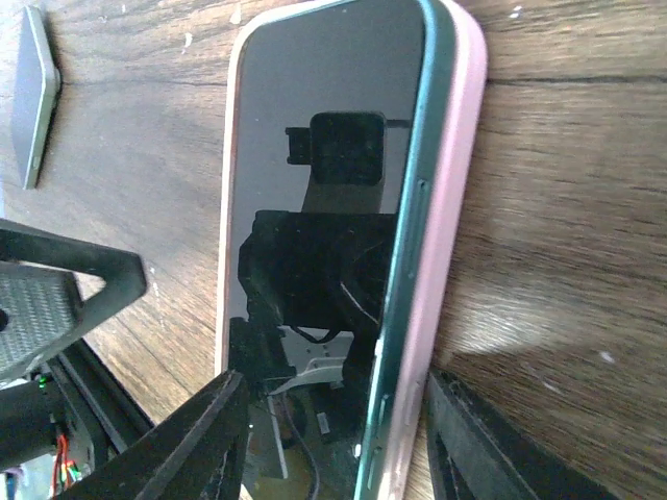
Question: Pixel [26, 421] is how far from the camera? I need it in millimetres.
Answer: ~318 millimetres.

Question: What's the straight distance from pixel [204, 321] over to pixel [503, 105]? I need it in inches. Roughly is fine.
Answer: ~6 inches.

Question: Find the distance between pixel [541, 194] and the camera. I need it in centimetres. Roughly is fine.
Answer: ~8 centimetres.

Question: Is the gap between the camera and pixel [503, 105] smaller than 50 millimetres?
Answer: Nope.

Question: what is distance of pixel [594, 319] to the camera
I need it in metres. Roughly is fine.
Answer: ~0.07 metres.

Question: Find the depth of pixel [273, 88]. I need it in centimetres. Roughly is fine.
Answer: ~11 centimetres.

